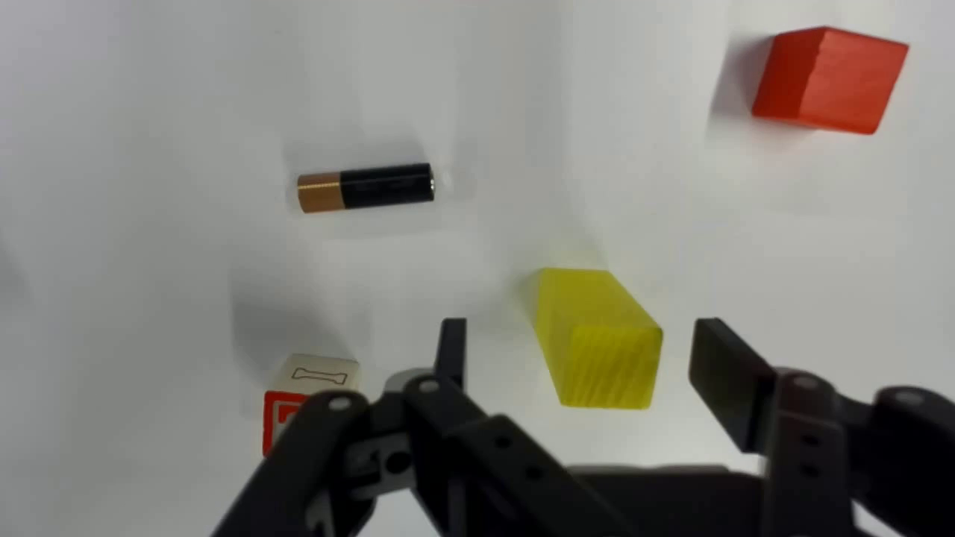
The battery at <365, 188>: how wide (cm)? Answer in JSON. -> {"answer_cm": 1.3}
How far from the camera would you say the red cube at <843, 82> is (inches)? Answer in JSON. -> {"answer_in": 6.7}
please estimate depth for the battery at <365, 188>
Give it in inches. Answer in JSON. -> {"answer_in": 7.4}
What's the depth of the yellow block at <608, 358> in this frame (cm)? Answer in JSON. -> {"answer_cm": 15.8}
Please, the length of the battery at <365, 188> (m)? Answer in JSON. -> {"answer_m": 0.046}
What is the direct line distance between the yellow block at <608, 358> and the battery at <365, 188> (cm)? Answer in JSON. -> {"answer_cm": 9.7}
